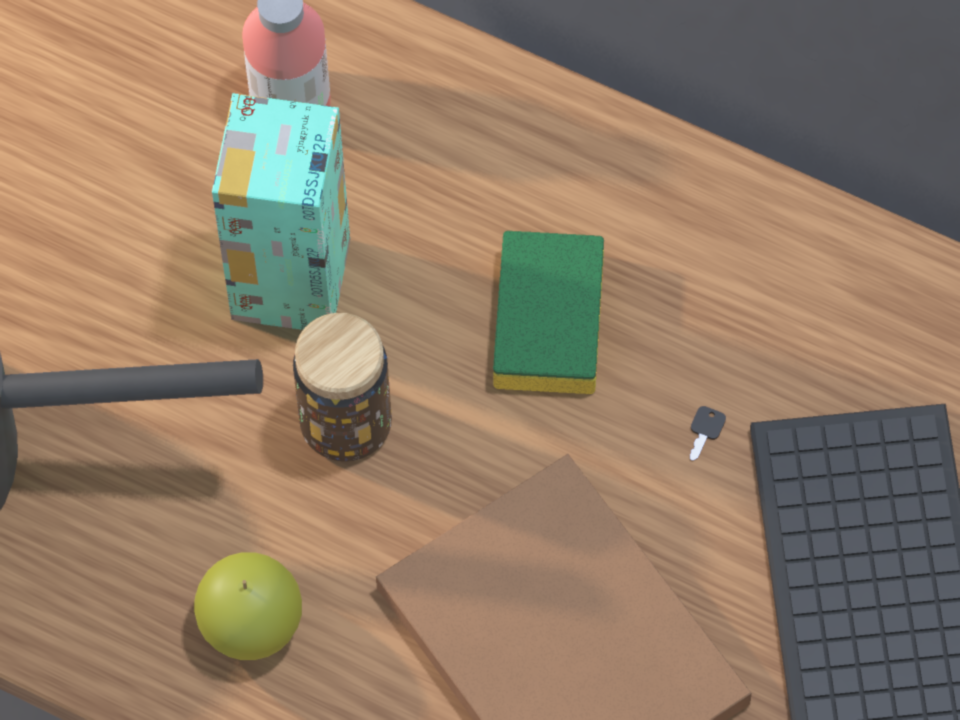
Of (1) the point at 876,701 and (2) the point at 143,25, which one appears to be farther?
(2) the point at 143,25

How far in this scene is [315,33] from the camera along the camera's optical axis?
9.184 feet

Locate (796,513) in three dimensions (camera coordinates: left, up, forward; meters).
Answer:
(-0.206, -0.100, 2.741)

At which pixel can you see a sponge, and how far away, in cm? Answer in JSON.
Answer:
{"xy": [548, 312], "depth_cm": 279.0}

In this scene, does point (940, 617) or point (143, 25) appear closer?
point (940, 617)

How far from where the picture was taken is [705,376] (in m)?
2.802

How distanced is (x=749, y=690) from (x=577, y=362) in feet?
0.827

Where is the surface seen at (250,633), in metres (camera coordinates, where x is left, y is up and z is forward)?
(0.146, -0.174, 2.672)

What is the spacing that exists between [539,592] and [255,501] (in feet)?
0.662

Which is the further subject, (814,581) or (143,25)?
(143,25)

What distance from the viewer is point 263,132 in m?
2.671

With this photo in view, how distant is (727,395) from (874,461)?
11.1 centimetres

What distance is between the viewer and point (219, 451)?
278.3 centimetres

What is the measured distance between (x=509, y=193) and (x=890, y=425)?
310 millimetres

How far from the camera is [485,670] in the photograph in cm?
269.2

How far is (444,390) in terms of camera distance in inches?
110.24

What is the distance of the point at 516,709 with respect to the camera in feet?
8.794

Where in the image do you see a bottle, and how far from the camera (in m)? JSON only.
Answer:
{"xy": [286, 53], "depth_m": 2.791}

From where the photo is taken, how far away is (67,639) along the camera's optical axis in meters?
2.728
